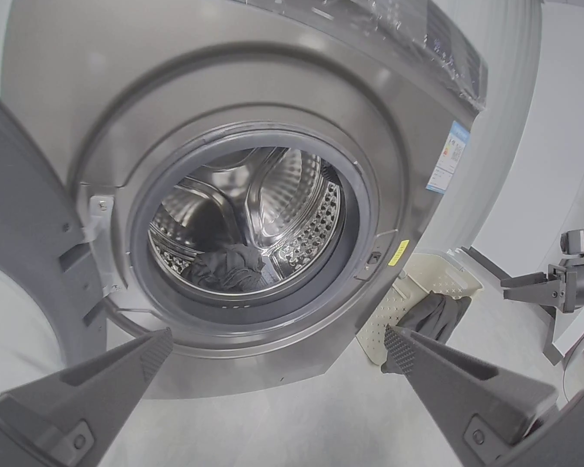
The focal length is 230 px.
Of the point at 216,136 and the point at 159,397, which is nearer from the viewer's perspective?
the point at 216,136

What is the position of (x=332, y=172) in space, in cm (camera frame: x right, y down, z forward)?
(5.7, -8.6, 30.8)

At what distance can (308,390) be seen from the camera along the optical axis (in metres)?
0.59

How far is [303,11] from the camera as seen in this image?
0.14 meters

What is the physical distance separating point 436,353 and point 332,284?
31.7 centimetres

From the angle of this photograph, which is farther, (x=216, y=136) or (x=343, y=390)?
(x=343, y=390)

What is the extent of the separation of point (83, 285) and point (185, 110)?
187 mm

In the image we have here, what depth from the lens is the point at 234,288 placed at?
445 millimetres

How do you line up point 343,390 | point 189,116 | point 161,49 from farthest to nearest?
point 343,390
point 189,116
point 161,49

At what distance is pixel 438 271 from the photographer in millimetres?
878

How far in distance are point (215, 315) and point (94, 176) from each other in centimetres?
27.4

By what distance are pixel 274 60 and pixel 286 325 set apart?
0.40 m

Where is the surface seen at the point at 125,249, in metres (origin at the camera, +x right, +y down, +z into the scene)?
(-0.186, 0.021, 0.214)

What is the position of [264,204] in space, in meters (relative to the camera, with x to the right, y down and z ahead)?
(-0.073, -0.075, 0.587)

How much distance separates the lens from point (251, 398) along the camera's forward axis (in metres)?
0.53

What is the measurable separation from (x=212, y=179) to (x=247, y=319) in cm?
32.4

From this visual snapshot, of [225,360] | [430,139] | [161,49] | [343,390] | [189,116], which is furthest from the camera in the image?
[343,390]

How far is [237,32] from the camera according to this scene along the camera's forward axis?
0.14 m

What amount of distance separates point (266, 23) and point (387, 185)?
25.1 cm

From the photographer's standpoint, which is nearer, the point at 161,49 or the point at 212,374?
the point at 161,49

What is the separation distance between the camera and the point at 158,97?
15.3 cm

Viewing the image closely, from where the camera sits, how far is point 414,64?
0.668 ft

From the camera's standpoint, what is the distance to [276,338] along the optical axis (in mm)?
414
